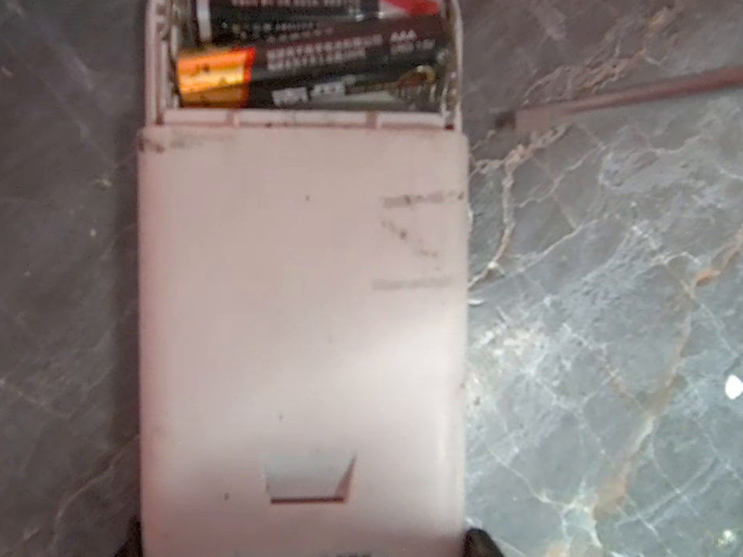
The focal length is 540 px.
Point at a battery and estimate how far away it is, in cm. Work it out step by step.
Pixel: (247, 8)
Edge pixels: (194, 6), (441, 6)
Apparent span = 441 - 194 = 247 px
Physical span: about 4.1 cm
Depth = focal length * physical span / apparent span = 540 * 4.1 / 247 = 9.0 cm
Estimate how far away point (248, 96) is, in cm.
8.7
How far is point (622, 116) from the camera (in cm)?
11.2
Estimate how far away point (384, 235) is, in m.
0.085
